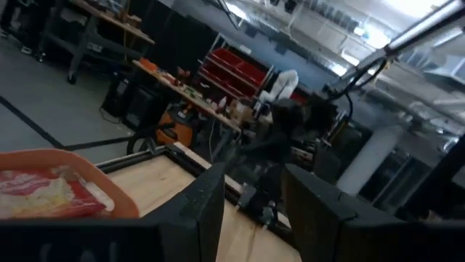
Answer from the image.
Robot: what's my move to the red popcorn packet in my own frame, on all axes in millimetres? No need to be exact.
left 243 millimeters, down 109 millimeters and forward 142 millimeters
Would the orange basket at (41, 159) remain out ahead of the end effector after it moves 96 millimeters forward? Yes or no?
yes
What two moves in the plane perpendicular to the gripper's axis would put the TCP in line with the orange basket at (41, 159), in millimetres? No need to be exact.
left 285 millimeters and down 92 millimeters
